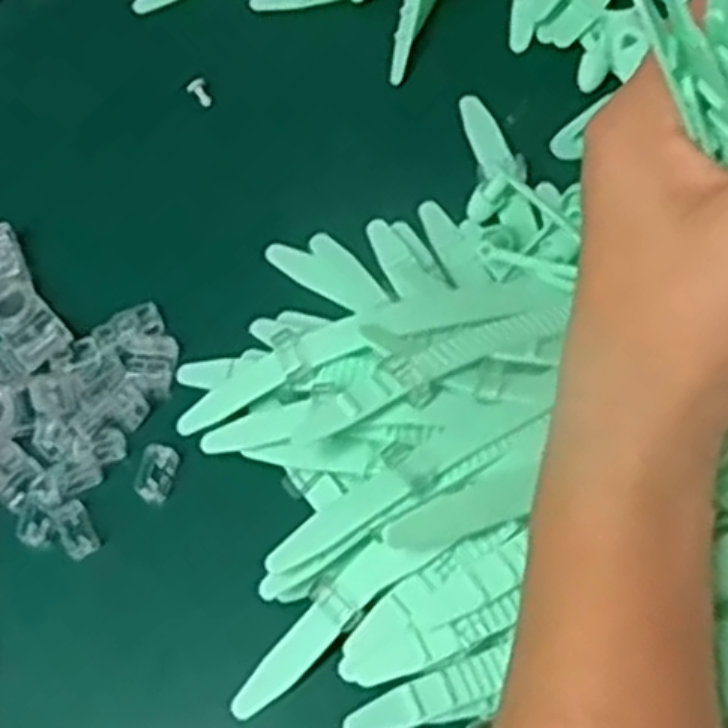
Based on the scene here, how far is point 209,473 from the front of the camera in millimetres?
342

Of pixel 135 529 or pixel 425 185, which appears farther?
pixel 425 185

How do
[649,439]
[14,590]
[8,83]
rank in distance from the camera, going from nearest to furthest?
1. [649,439]
2. [14,590]
3. [8,83]

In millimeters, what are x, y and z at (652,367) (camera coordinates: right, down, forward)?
(67, 1, 242)

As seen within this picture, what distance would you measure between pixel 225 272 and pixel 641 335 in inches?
6.88

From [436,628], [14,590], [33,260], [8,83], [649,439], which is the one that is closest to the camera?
[649,439]

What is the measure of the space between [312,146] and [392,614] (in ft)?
0.605

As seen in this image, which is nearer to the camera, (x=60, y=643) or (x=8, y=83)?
(x=60, y=643)

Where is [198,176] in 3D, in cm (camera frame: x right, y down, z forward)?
(-6.3, -7.1, 39.2)

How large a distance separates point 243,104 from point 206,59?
2.8 cm

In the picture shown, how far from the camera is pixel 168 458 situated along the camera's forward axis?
0.341 metres

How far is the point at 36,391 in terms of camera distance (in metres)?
0.346

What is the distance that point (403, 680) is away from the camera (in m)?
0.295

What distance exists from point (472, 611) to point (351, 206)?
15.8 cm

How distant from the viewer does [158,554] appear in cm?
33.5

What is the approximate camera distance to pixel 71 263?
375 mm

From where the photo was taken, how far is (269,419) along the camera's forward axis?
0.330 metres

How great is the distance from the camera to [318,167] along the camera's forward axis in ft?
1.283

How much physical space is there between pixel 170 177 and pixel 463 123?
0.370 ft

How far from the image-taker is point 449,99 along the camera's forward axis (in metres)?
0.397

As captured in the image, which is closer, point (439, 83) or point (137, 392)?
point (137, 392)

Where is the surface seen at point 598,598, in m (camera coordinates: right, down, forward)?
(0.054, 0.054, 0.241)

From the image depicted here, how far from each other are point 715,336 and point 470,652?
0.114 metres
